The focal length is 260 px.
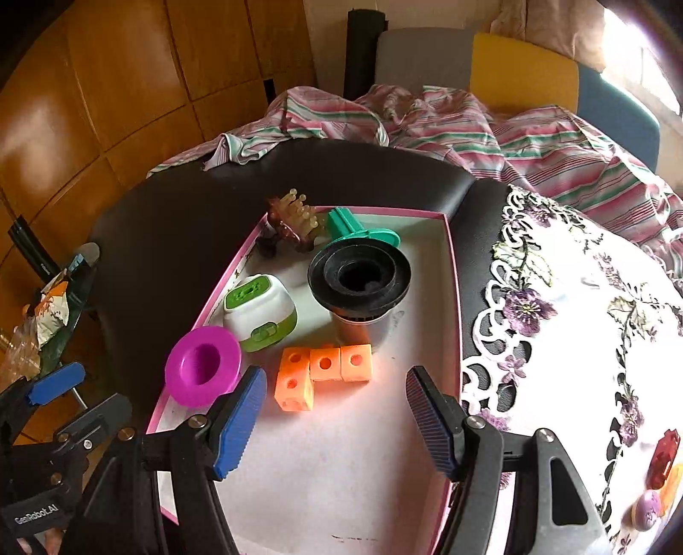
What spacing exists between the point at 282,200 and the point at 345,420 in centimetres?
19.3

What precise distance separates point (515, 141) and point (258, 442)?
28.82 inches

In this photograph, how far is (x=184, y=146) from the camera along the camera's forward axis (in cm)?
76.8

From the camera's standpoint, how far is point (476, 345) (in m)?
0.18

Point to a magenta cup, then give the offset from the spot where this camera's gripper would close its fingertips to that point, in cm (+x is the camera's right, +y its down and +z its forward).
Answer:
(201, 364), offset (-9.0, 0.8, 2.6)

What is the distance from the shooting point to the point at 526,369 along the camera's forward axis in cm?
15.9

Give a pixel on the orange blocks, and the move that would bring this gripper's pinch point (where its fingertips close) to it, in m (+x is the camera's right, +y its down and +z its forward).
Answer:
(322, 371), offset (-0.009, 0.010, 0.032)

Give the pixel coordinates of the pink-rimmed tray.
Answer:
[453, 273]

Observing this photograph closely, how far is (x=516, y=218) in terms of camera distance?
0.27 metres

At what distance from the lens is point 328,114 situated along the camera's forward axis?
554 millimetres

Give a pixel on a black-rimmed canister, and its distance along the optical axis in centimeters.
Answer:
(360,278), 15.9 centimeters

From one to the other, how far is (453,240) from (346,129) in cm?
45.3

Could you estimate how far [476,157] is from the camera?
441 millimetres

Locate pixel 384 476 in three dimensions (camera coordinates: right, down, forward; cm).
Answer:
(3.0, 10.8, 13.1)

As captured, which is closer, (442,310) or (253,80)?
(442,310)

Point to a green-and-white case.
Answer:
(260, 311)

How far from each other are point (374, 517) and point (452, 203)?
35.0cm

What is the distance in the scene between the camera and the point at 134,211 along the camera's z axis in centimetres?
46.6

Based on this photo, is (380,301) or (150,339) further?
(150,339)

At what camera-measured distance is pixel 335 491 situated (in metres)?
0.13

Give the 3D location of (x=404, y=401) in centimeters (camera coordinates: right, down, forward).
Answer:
(4.5, 6.8, 16.0)

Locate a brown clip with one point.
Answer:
(293, 222)

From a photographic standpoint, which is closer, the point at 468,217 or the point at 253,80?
the point at 468,217
